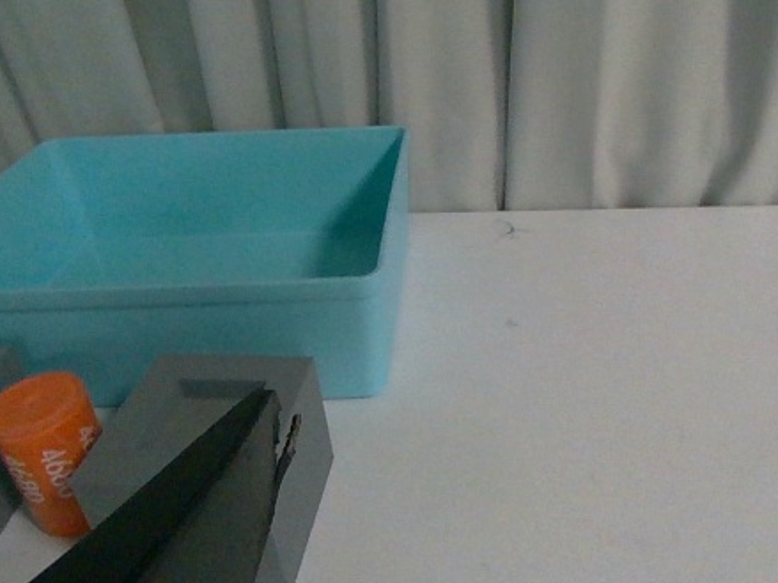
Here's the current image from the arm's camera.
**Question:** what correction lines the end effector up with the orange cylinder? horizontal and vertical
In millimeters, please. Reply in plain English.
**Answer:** Move the gripper 227 mm left and 189 mm down.

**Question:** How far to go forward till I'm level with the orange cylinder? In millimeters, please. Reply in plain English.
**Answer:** The orange cylinder is 179 mm ahead.

